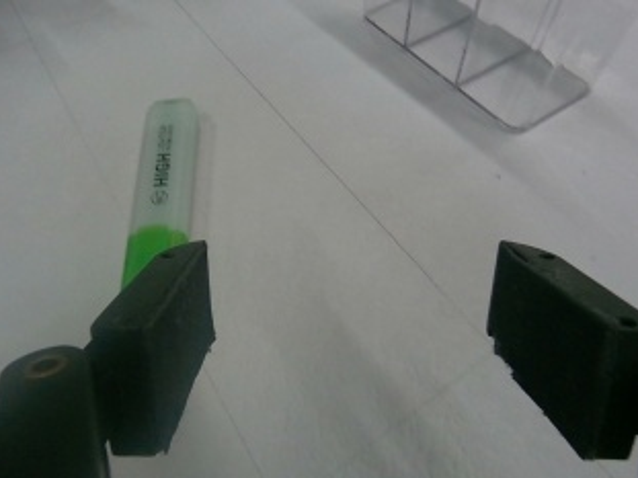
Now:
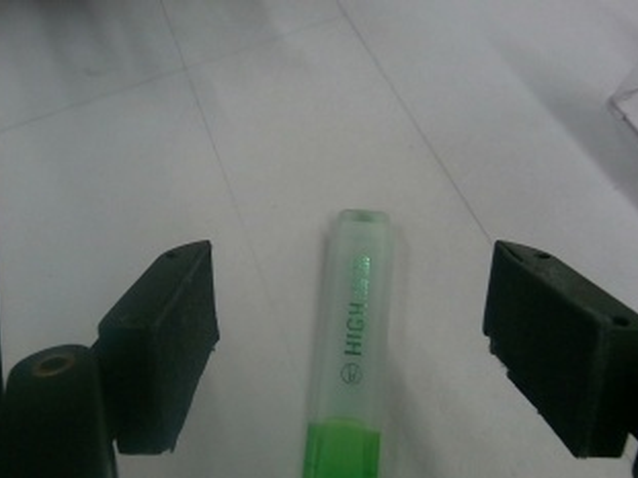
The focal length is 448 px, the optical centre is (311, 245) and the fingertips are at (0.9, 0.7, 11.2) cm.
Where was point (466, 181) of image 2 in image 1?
[259, 78]
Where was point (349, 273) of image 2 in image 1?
[158, 137]
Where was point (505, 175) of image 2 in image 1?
[288, 70]
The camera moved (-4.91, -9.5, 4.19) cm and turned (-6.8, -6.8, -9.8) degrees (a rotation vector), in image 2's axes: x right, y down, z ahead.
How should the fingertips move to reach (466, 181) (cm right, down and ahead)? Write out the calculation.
Match in image 1: (259, 78)
Lens distortion: small
Without the rotation = (259, 78) rotated by (6.8, 6.8, 9.8) degrees = (346, 13)
Shift in y = 13 − 181 = -168 px
Pixels from centre = 13 − 245 = -232 px
Depth = (focal length × move down − pixels from centre × move ahead) / shift = (448 × (-9.5) − (-232) × 4.19) / (-168) = (-4256 − (-972.08)) / (-168) = -3283.92 / (-168) = 19.5 cm
Right of the camera = (x − centre x) × depth / focal length = (466 − 311) × 19.5 / 448 = 6.7 cm
Down from the camera = (y − centre y) × depth / focal length = (181 − 245) × 19.5 / 448 = -2.8 cm
From the fingertips = (right, down, depth) − fingertips = (6.7, -2.8, 19.5) − (0.9, 0.7, 11.2) = (5.8, -3.5, 8.3) cm
Would the fingertips close on that exact spot? no
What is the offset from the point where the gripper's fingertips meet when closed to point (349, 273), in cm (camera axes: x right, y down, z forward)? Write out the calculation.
Match in image 1: (158, 137)
Lens distortion: small
Without the rotation = (158, 137) rotated by (6.8, 6.8, 9.8) degrees = (235, 63)
Shift in y = 63 − 273 = -210 px
Pixels from centre = 63 − 245 = -182 px
Depth = (focal length × move down − pixels from centre × move ahead) / shift = (448 × (-9.5) − (-182) × 4.19) / (-210) = (-4256 − (-762.58)) / (-210) = -3493.42 / (-210) = 16.6 cm
Right of the camera = (x − centre x) × depth / focal length = (349 − 311) × 16.6 / 448 = 1.4 cm
Down from the camera = (y − centre y) × depth / focal length = (273 − 245) × 16.6 / 448 = 1.0 cm
From the fingertips = (right, down, depth) − fingertips = (1.4, 1.0, 16.6) − (0.9, 0.7, 11.2) = (0.5, 0.3, 5.4) cm
Would the fingertips close on that exact spot? no
